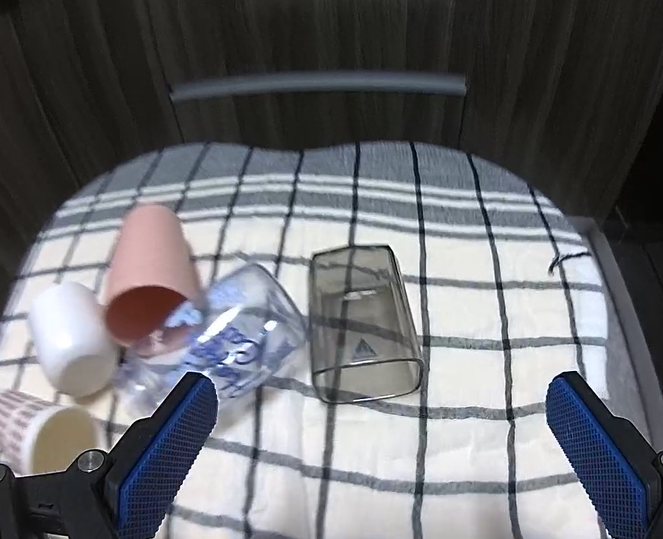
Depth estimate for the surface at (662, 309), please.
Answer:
About 23.1 in from the camera.
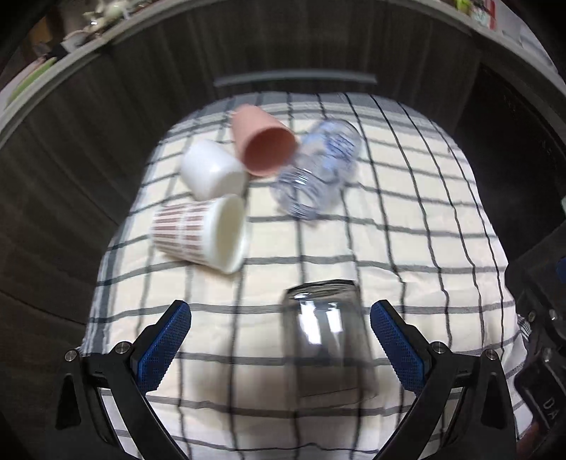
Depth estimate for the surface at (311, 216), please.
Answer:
About 9.2 in from the camera.
